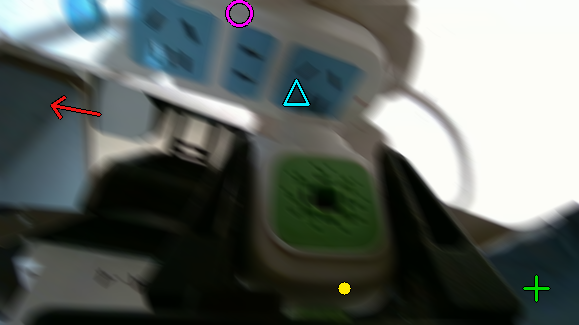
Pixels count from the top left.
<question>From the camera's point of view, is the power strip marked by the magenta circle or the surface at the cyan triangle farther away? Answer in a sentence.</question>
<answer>That's the surface at the cyan triangle.</answer>
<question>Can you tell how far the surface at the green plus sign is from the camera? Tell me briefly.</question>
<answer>Maybe 31.1 inches.</answer>
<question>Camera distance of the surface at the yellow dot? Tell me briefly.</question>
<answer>Looks like 3.0 inches.</answer>
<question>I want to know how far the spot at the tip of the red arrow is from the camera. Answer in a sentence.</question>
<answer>The spot at the tip of the red arrow sits about 38.7 inches away.</answer>
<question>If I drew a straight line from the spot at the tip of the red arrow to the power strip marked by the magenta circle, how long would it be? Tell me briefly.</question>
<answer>Somewhere around 46.1 inches.</answer>
